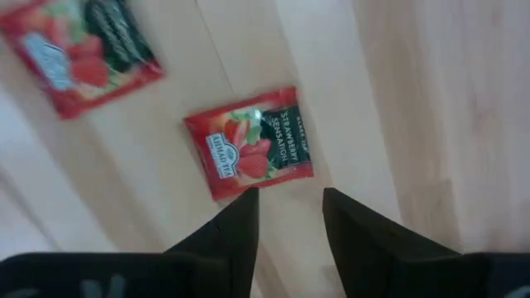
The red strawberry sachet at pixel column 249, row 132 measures 2.9 inches across.
